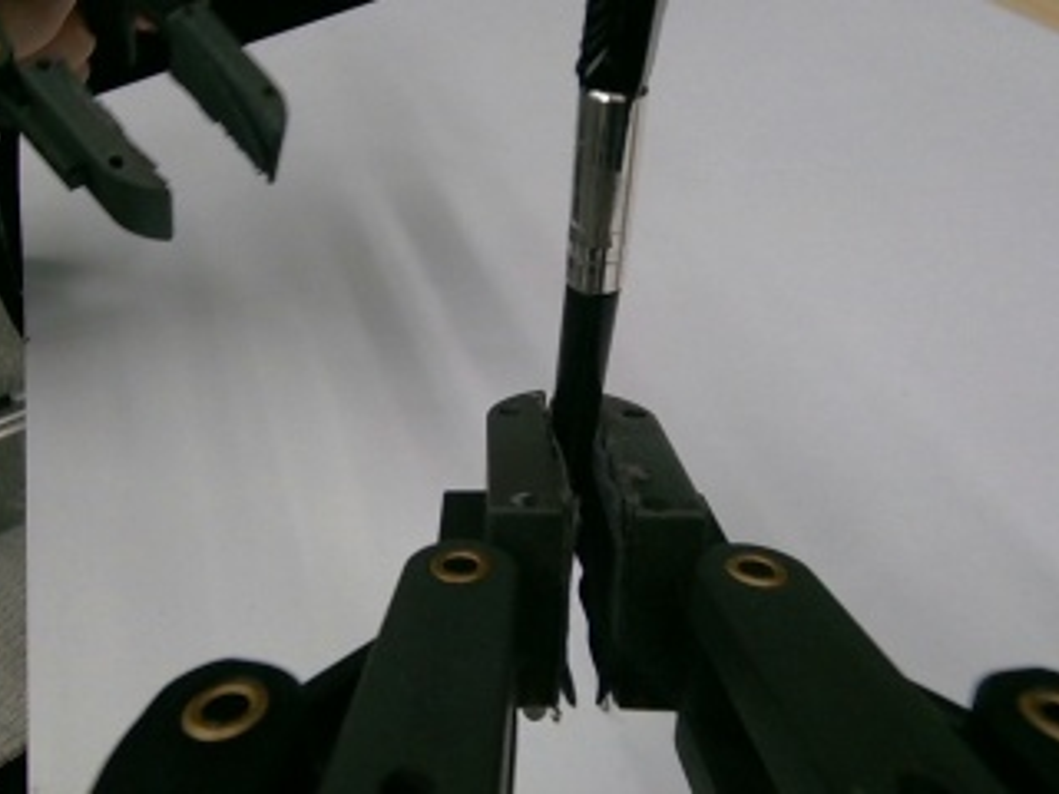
[request] At what distance from the camera does the silver ferrule appear (cm)? A rough figure will do.
[reply] 7
[request] what length is the silver ferrule
I need it in cm. A rough figure will do.
[reply] 2
